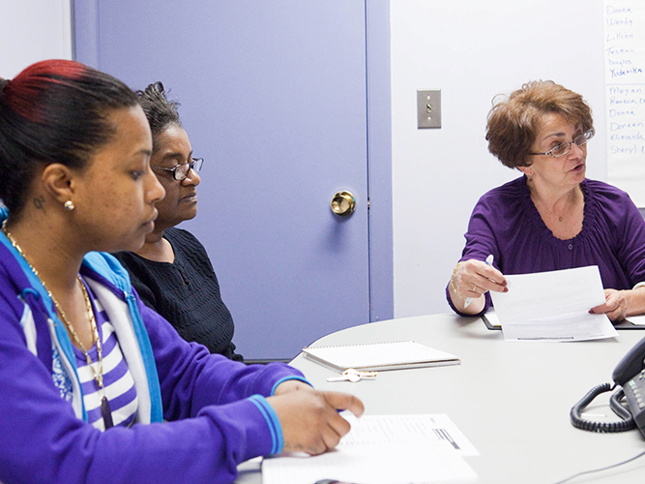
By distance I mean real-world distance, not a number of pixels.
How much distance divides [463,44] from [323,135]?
0.68 metres

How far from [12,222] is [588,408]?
865mm

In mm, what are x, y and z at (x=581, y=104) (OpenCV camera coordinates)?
(788, -419, 1876)

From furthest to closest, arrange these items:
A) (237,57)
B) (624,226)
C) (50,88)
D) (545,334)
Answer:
1. (237,57)
2. (624,226)
3. (545,334)
4. (50,88)

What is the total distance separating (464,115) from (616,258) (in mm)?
926

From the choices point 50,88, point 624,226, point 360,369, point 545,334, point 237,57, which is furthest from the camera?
point 237,57

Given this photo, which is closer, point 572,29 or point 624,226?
point 624,226

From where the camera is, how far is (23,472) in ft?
1.91

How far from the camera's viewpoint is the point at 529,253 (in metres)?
1.88

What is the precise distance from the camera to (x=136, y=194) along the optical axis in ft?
2.54

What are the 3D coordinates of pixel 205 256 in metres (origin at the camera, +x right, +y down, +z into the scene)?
(-0.31, 0.04, 1.62)

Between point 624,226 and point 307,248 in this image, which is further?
point 307,248

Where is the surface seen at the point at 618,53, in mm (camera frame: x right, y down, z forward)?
(1194, -760, 2493)

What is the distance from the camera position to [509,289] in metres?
1.47

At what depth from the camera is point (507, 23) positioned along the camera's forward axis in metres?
2.51

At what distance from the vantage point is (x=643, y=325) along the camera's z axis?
1507 mm

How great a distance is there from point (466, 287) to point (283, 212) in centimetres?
109

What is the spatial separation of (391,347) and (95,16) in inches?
75.3

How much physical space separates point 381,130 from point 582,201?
0.87 m

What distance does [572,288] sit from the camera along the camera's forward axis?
1.45m

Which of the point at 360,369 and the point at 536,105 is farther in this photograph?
the point at 536,105

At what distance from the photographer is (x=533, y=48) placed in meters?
2.51

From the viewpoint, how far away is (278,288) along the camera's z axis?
251 centimetres
